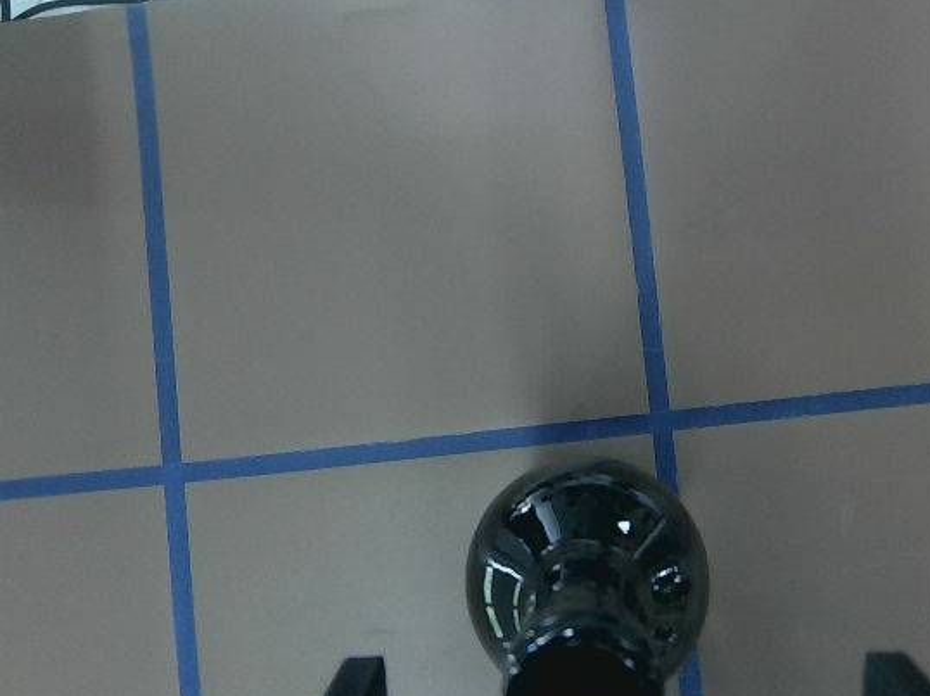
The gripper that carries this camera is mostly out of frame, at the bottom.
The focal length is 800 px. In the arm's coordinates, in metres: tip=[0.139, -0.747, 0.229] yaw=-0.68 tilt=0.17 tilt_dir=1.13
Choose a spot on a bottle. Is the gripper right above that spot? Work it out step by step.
Bottle: pixel (585, 574)
Spot straight below the gripper: (619, 674)
Gap right in the picture: about -0.007 m
Gap up in the picture: about 0.016 m
Picture right, in the arm's axes = (cos(yaw), sin(yaw)) = (cos(-0.68), sin(-0.68)) = (0.778, -0.629)
Picture up, in the arm's axes = (-sin(yaw), cos(yaw)) = (0.629, 0.778)
Move = gap right * picture right + gap up * picture up = -0.007 * (0.778, -0.629) + 0.016 * (0.629, 0.778) = (0.005, 0.017) m
Target = tip + move = (0.139, -0.747) + (0.005, 0.017) = (0.144, -0.730) m
Length of the move = sqrt(0.005^2 + 0.017^2) = 0.018 m
Lined up (within 0.02 m)? 0.018 < 0.02, so yes
